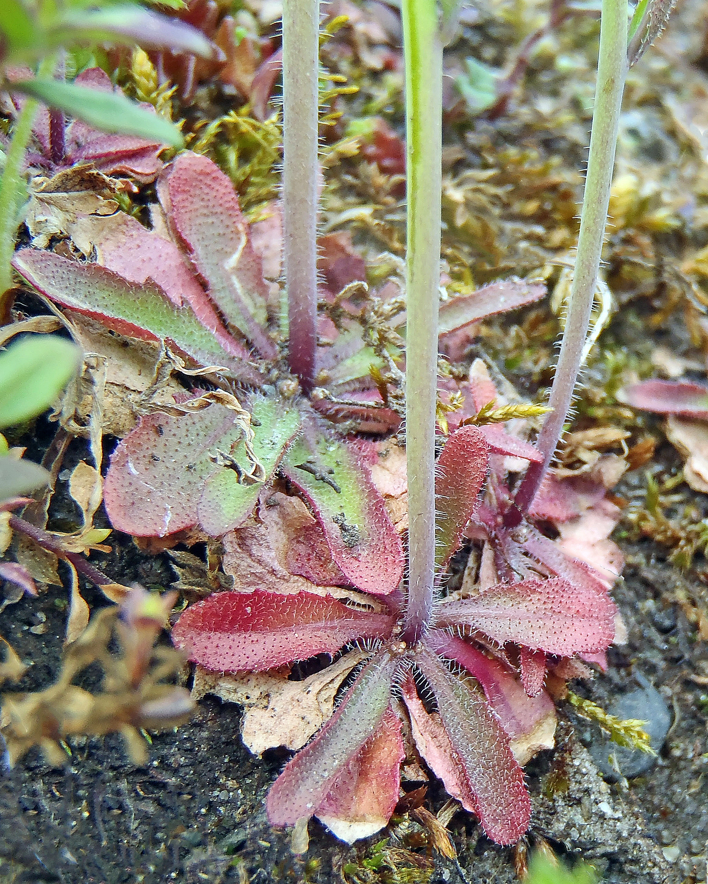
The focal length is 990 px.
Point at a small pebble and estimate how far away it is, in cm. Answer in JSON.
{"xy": [654, 727], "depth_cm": 6.1}
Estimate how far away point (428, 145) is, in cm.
4.6
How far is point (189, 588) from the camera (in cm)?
5.6
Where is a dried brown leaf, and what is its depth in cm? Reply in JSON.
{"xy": [278, 702], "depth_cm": 5.5}
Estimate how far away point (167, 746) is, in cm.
5.3
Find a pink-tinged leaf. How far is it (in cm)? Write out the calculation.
Pixel: (125, 307)
Opposite edges: (16, 255), (258, 376)
Size in the image = √((258 − 16)² + (376 − 255)²) = 271 px
Actual size ≈ 1.6 cm
Distance = focal length × actual size / size in the image = 990 × 1.6 / 271 = 5.8 cm
